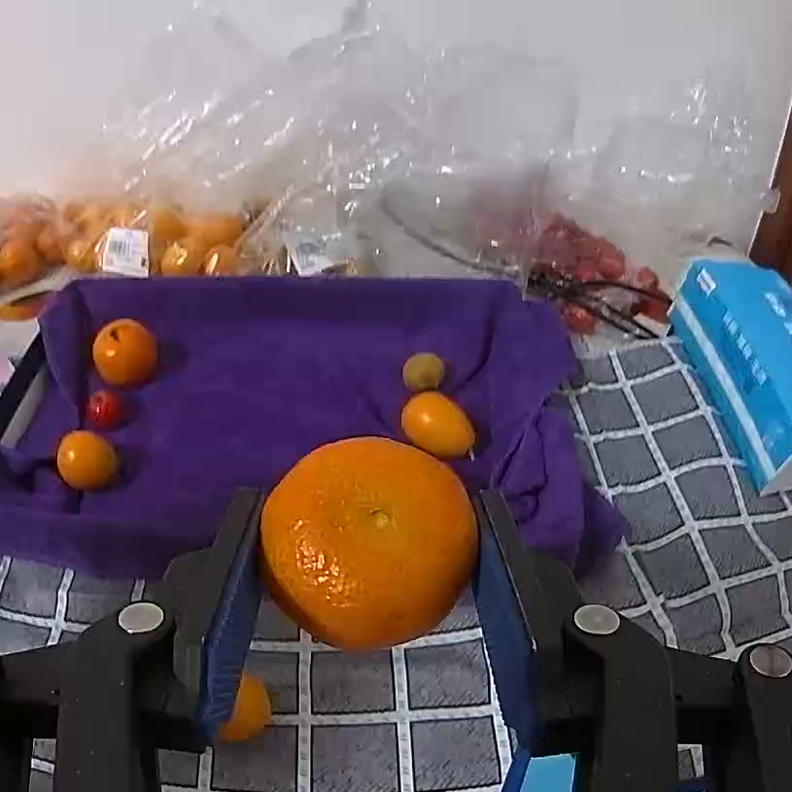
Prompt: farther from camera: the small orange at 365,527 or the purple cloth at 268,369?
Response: The purple cloth is further.

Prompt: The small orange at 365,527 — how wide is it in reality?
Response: 1.5in or so.

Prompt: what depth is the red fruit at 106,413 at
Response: I'd say 13.2in.

